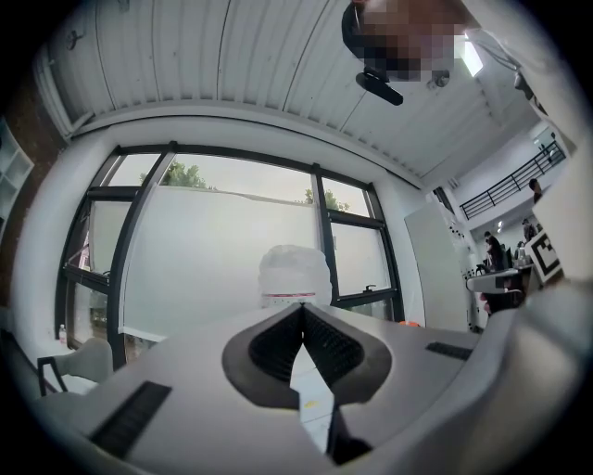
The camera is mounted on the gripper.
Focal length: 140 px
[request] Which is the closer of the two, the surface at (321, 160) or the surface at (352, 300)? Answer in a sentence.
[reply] Of the surface at (321, 160) and the surface at (352, 300), the one in front from the camera's view is the surface at (352, 300).
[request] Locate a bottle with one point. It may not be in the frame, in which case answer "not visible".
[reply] (293, 275)
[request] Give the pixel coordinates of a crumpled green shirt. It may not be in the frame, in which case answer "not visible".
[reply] not visible
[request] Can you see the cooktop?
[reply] No
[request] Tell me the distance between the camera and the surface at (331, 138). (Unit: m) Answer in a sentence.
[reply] The camera sees the surface at (331, 138) at a depth of 1.309 m.
